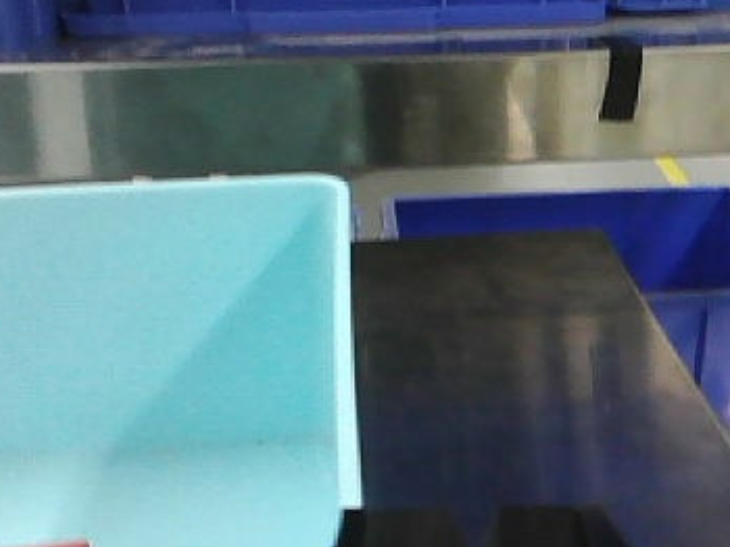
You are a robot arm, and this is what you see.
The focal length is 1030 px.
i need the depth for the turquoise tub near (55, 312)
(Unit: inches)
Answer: 14.4 inches.
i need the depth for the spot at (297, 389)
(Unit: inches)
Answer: 15.0 inches.
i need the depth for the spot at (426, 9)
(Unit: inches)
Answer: 27.2 inches.
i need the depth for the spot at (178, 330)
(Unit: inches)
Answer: 14.5 inches.
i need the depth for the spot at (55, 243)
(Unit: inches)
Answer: 14.0 inches.
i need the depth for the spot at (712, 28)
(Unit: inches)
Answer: 25.8 inches.
